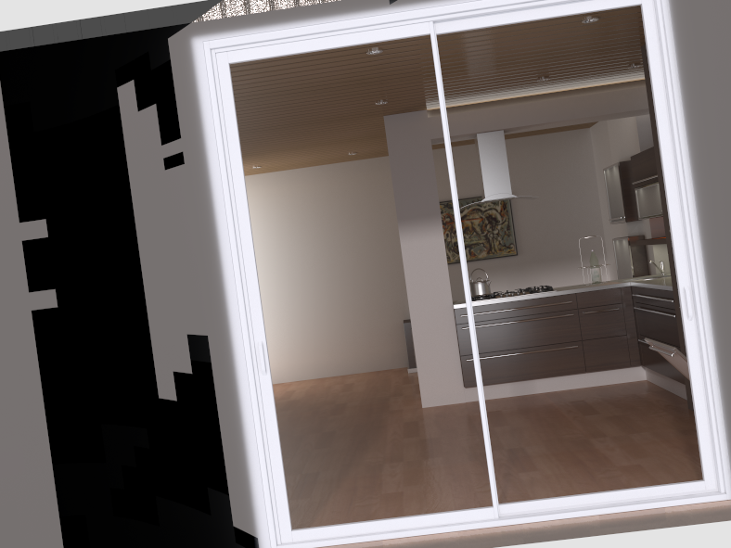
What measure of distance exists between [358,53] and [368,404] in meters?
3.98

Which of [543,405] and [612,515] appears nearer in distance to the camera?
[612,515]

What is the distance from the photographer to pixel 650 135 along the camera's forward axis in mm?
7911

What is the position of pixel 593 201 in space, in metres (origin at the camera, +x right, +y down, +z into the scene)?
(2.86, -0.91, 10.35)

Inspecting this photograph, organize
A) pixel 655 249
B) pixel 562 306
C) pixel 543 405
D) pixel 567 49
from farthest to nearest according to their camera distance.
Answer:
pixel 655 249 → pixel 562 306 → pixel 543 405 → pixel 567 49

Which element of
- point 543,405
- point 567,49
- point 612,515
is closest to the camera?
point 612,515

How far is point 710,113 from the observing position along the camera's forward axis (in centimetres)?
401

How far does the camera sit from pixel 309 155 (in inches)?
371

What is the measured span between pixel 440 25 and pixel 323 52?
3.64ft

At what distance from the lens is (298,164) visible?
10.1m

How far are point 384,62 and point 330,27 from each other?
56.8 inches

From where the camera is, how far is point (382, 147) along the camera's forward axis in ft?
31.6

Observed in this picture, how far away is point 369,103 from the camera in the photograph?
269 inches

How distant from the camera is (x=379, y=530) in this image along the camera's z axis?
415 cm

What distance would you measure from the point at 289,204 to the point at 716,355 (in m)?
7.14

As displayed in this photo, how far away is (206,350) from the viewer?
415 centimetres

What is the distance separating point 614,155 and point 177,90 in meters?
5.95

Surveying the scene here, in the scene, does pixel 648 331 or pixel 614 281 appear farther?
pixel 614 281

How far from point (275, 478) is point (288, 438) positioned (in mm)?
2849

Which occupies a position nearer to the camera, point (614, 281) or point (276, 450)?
point (276, 450)

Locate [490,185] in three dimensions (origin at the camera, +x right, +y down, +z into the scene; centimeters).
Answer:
(115, -81, 757)

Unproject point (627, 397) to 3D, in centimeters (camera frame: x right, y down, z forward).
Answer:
(217, 102, 682)

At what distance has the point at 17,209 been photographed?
13.7ft
